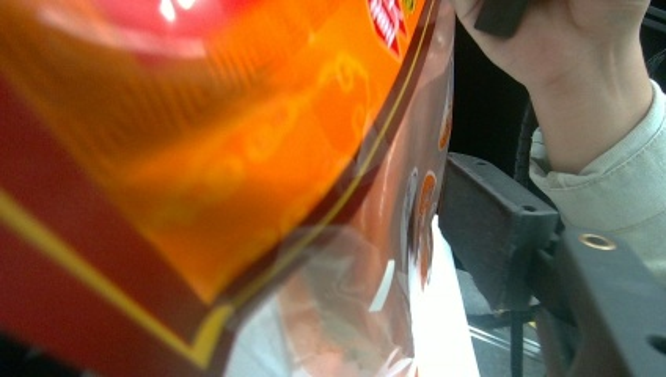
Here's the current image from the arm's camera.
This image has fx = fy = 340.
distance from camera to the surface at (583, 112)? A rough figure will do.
Roughly 23 centimeters from the viewpoint.

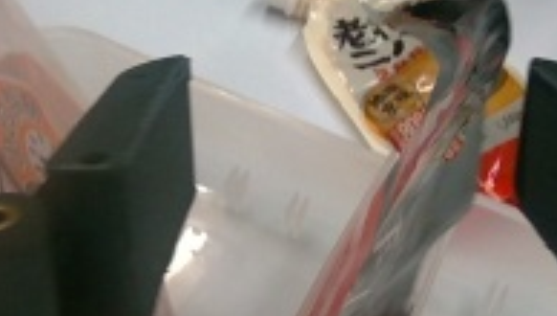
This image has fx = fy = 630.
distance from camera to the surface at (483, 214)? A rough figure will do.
Roughly 19 centimeters from the viewpoint.

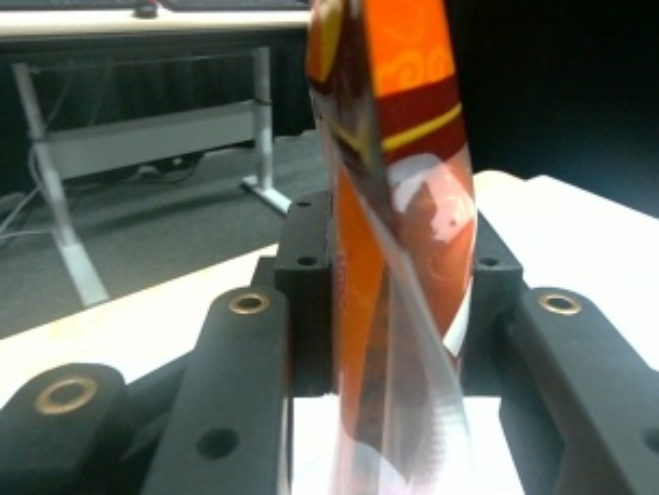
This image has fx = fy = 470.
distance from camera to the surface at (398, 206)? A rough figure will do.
Roughly 6 centimeters from the viewpoint.

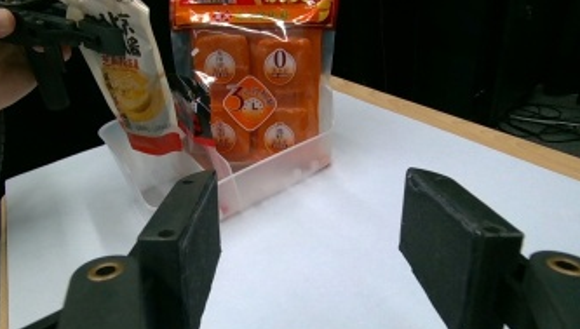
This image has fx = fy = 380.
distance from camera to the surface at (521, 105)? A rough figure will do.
Roughly 188 centimeters from the viewpoint.

